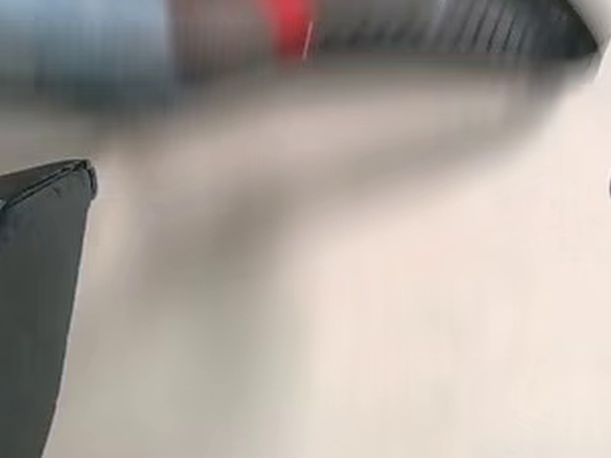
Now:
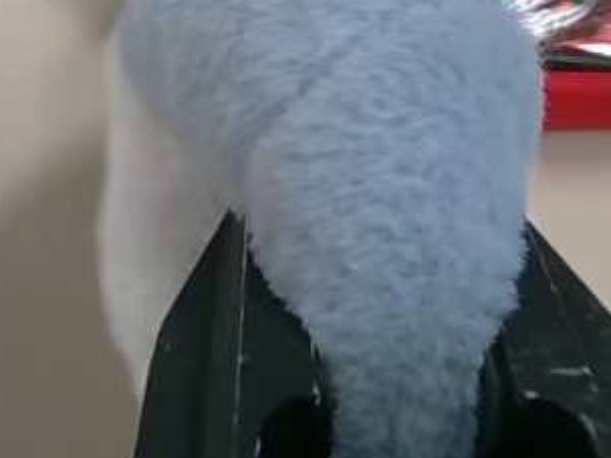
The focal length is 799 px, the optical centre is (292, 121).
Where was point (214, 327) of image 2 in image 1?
on the gripper
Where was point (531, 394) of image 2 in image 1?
on the gripper
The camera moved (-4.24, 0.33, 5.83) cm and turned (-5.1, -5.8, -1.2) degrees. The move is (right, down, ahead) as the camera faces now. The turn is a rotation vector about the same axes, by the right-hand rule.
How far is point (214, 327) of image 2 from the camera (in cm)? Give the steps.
Same point in image 1: it moves with the camera, so can't triangulate
Depth: about 6.3 cm
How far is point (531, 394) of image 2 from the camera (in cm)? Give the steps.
Same point in image 1: it moves with the camera, so can't triangulate
Depth: about 5.9 cm
